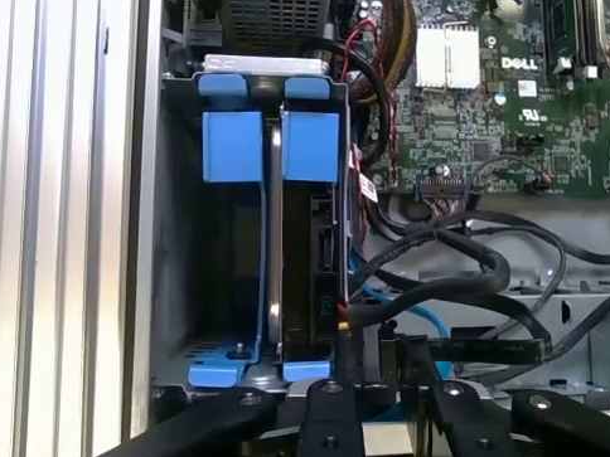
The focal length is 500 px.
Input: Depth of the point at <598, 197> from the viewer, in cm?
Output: approximately 34.1 centimeters
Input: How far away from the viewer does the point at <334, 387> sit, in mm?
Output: approximately 112 millimeters
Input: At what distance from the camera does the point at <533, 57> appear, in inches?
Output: approximately 13.2 inches
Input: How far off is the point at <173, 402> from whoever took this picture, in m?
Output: approximately 0.175 meters
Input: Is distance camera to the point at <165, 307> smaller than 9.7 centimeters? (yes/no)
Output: no
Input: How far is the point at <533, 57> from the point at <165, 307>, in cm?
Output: approximately 29.5 centimeters
